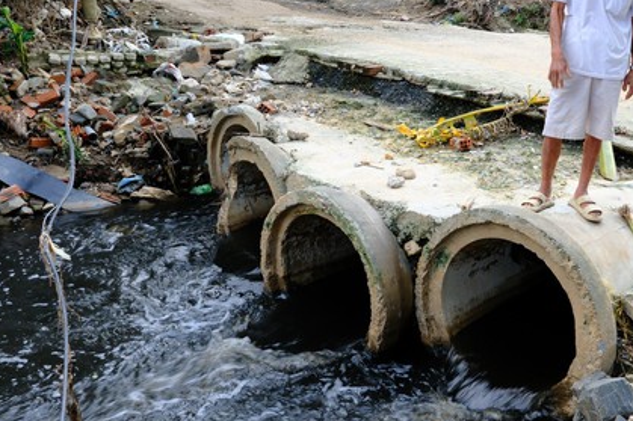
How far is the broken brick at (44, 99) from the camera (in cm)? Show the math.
Edges: (25, 104), (60, 93)
True span ≈ 36.9 cm
Span in the image = sqrt((60 - 25)^2 + (104 - 93)^2) = 37 px
Focal length ≈ 650 px
Distance = focal length * true span / span in the image = 650 * 36.9 / 37 = 648.2 cm
